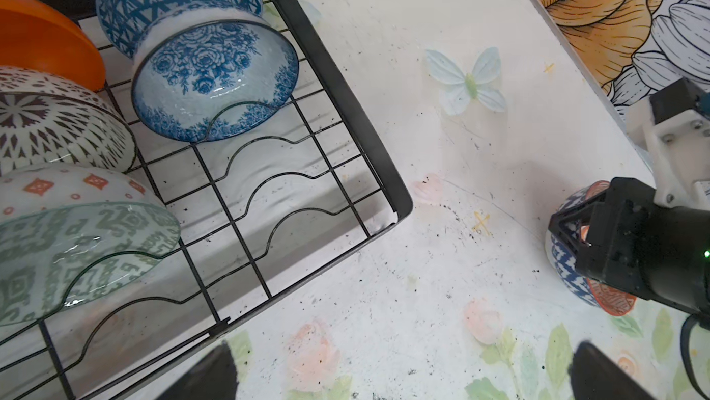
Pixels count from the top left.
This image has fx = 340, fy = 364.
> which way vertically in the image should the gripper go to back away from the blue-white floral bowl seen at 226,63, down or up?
Down.
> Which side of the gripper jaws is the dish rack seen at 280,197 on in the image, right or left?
Left.
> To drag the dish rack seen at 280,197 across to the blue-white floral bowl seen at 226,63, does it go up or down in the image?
Up.
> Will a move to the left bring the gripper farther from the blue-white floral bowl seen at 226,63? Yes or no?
No.
